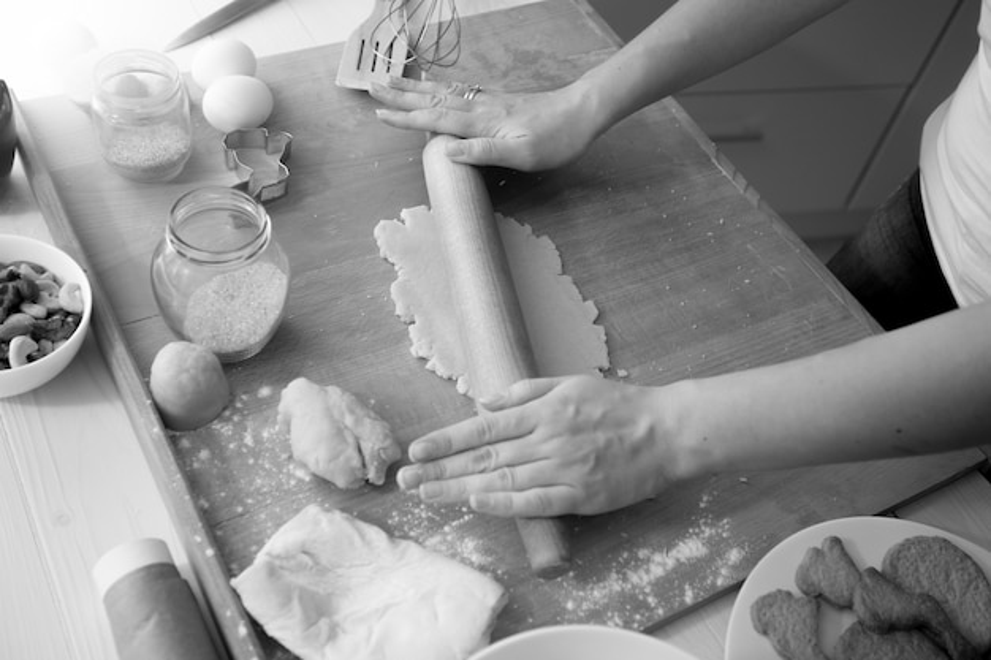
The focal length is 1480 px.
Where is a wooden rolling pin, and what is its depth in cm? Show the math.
Position in the image: (486, 312)
Edges: (442, 135), (556, 575)
Size in the image = sqrt((556 - 442)^2 + (575 - 135)^2) = 455 px
Real size: about 31.4 cm
Depth = focal length * real size / size in the image = 1480 * 31.4 / 455 = 102.1 cm
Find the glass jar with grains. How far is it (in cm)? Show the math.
Position in the image: (220, 273)
Edges: (206, 189), (236, 360)
Size in the image = sqrt((236 - 206)^2 + (360 - 189)^2) = 174 px
Real size: about 11.5 cm
Depth = focal length * real size / size in the image = 1480 * 11.5 / 174 = 97.8 cm
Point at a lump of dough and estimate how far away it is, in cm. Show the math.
Position in the image: (336, 434)
Edges: (282, 393), (385, 472)
Size in the image = sqrt((385 - 282)^2 + (472 - 393)^2) = 130 px
Real size: about 8.3 cm
Depth = focal length * real size / size in the image = 1480 * 8.3 / 130 = 94.5 cm
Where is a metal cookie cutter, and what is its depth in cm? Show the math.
Position in the image: (260, 160)
Edges: (243, 130), (279, 197)
Size in the image = sqrt((279 - 243)^2 + (197 - 130)^2) = 76 px
Real size: about 5.7 cm
Depth = focal length * real size / size in the image = 1480 * 5.7 / 76 = 111.0 cm
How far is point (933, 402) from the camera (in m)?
0.91
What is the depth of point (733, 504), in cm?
98.7
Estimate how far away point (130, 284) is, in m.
1.03
